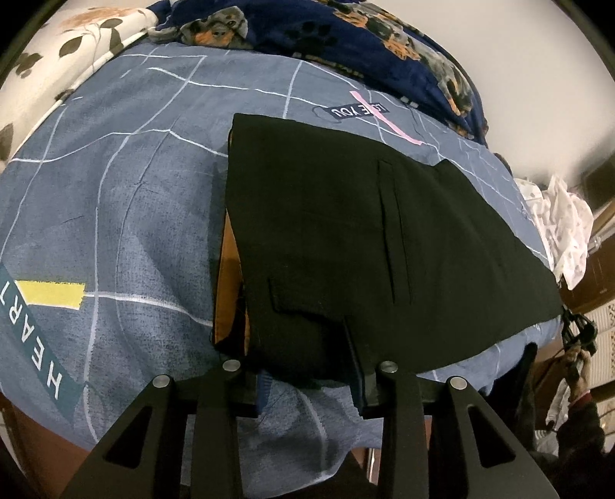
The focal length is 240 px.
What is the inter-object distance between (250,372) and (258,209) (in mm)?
91

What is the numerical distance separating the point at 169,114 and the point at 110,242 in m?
0.14

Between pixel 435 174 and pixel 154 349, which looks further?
pixel 435 174

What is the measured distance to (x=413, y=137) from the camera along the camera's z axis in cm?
29.7

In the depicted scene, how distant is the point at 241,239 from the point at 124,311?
0.07 meters

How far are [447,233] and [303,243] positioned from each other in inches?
6.10

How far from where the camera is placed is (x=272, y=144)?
15.2 cm

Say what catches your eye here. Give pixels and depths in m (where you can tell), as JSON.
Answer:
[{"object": "blue grid-lined bedsheet", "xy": [115, 215], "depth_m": 0.093}, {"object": "floral pillow", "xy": [58, 50]}, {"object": "dark blue dog-print blanket", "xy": [365, 42]}]

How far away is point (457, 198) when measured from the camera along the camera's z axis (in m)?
0.25

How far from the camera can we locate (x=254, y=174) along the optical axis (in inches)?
5.56

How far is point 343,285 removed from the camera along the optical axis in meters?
0.14

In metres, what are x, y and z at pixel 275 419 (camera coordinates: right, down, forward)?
(-0.016, 0.075, 0.092)

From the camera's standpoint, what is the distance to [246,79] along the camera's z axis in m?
0.22

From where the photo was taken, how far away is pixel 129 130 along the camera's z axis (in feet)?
0.43

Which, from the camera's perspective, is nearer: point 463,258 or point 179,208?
point 179,208

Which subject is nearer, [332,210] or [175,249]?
[175,249]

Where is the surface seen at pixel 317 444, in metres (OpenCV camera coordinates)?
(0.004, 0.095, 0.094)

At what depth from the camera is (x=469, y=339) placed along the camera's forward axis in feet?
0.57
